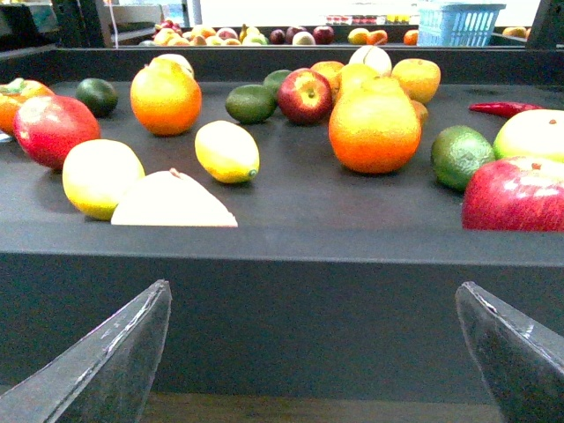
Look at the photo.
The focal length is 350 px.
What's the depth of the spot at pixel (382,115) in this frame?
0.347 meters.
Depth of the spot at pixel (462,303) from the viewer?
0.101 meters.
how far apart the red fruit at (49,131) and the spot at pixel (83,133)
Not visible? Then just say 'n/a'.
0.031 meters.
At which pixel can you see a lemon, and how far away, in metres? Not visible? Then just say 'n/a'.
(227,150), 0.342 meters
